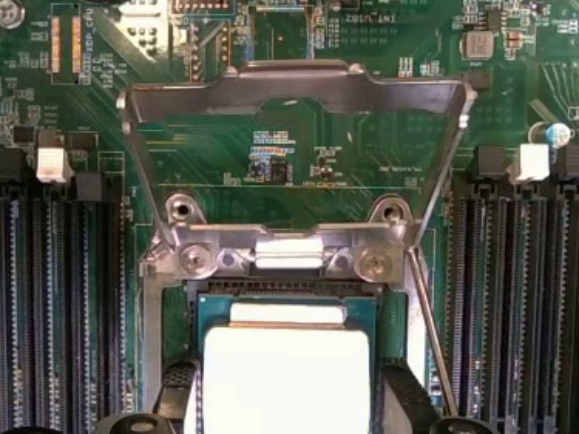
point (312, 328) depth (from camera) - 16 cm
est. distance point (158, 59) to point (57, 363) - 9 cm
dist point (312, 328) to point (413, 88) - 7 cm
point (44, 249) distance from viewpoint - 16 cm
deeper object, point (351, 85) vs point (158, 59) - point (158, 59)
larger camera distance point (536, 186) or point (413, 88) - point (536, 186)
